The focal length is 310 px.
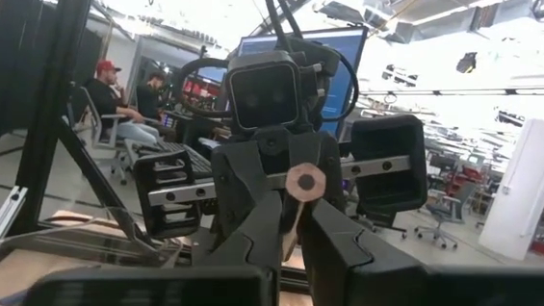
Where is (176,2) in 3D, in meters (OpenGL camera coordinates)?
(-1.482, 2.340, -4.732)

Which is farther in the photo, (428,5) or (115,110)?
(428,5)

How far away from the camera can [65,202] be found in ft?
8.909

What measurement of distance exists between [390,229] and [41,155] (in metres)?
5.157

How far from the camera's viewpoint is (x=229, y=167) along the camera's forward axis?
188 millimetres

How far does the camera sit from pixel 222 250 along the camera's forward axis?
0.214 feet

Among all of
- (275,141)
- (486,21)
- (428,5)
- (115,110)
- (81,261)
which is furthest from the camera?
(428,5)

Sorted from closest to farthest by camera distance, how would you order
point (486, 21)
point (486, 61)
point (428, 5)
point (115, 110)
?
1. point (115, 110)
2. point (486, 21)
3. point (428, 5)
4. point (486, 61)

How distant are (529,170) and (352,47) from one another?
5.383m

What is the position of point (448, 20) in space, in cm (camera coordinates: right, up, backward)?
(229.8, 173.1, -411.6)

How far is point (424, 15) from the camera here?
4283 mm

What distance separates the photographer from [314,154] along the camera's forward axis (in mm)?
185

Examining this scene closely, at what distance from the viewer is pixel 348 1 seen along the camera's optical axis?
3.842m

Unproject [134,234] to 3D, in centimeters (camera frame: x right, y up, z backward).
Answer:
(-24.3, -14.3, -54.2)

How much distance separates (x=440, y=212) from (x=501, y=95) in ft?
6.682

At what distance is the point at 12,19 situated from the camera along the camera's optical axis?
10.126 ft

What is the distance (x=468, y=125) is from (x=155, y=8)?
17.312 feet

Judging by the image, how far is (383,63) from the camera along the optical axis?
4929mm

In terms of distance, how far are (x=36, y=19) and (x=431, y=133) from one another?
565.3cm

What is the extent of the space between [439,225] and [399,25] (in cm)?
338.0

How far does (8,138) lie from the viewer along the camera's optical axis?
3.552 meters

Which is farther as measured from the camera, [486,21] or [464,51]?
[464,51]

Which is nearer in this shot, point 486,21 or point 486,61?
point 486,21
